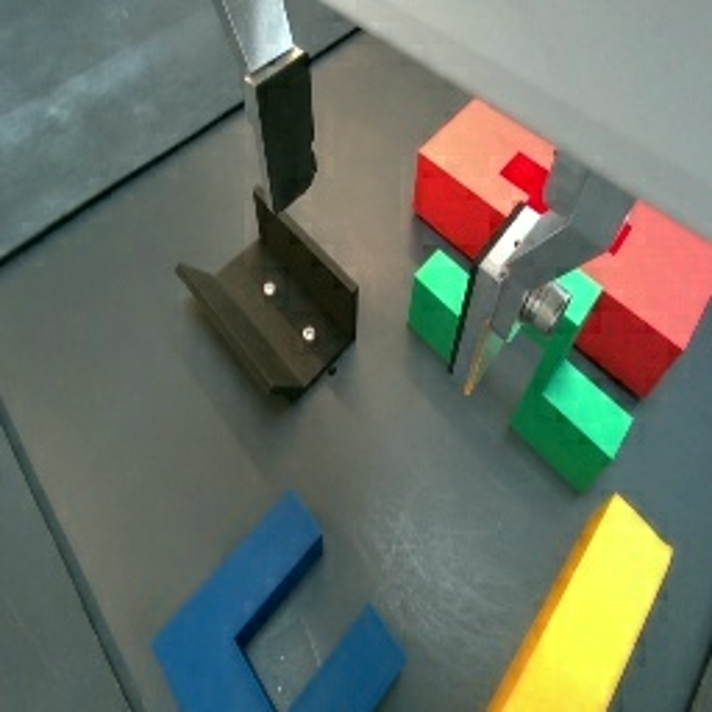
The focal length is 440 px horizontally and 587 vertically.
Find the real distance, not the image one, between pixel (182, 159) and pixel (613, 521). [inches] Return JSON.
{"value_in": 17.8}
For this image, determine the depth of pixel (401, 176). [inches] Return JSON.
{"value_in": 17.6}
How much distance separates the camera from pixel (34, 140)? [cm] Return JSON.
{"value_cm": 39.5}
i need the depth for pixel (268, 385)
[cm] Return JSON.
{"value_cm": 29.6}
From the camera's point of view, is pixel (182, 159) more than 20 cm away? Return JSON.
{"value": true}
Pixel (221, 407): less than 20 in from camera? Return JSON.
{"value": true}
